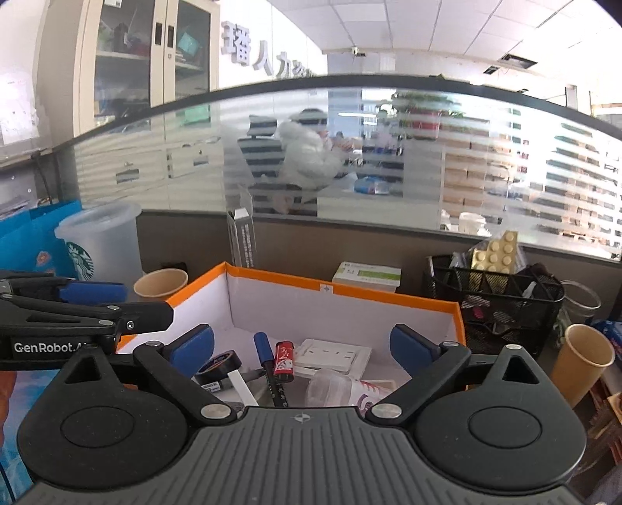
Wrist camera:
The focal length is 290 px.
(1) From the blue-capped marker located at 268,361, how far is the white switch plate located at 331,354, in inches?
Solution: 2.7 inches
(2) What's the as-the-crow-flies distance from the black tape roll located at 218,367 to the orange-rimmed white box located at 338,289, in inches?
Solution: 5.9 inches
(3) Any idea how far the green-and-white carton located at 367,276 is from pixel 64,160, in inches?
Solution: 36.9 inches
